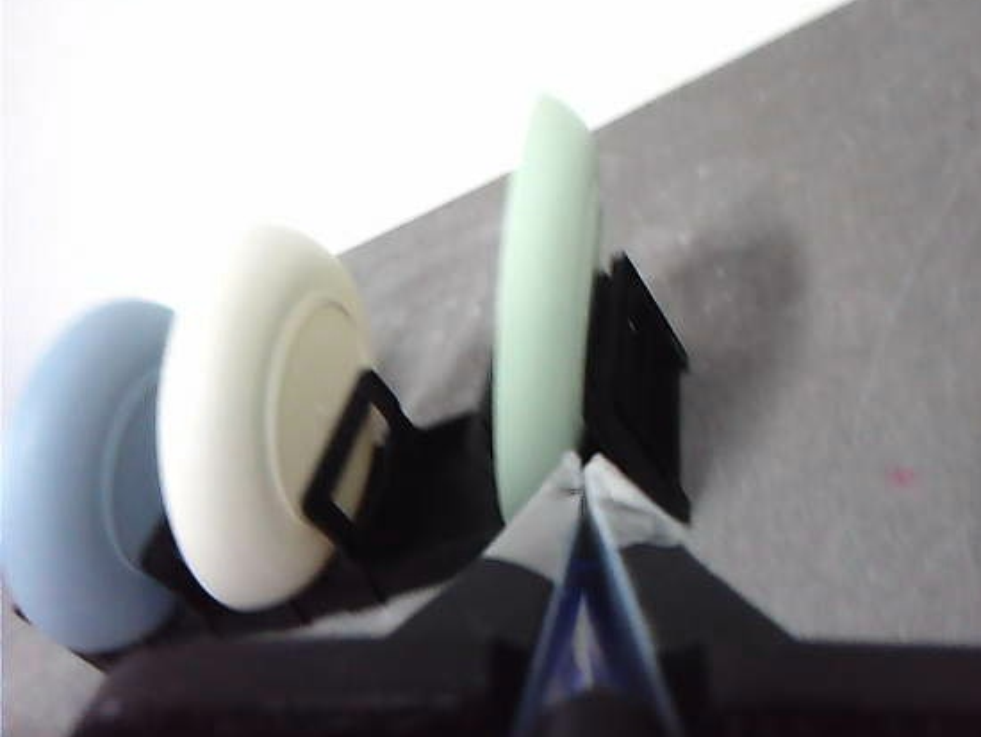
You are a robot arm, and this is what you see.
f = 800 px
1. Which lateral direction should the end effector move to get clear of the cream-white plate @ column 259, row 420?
Right.
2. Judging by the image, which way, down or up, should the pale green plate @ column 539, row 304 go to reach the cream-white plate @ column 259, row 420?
Down.
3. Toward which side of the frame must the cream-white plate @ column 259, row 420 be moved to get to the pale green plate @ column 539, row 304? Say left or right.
Right.
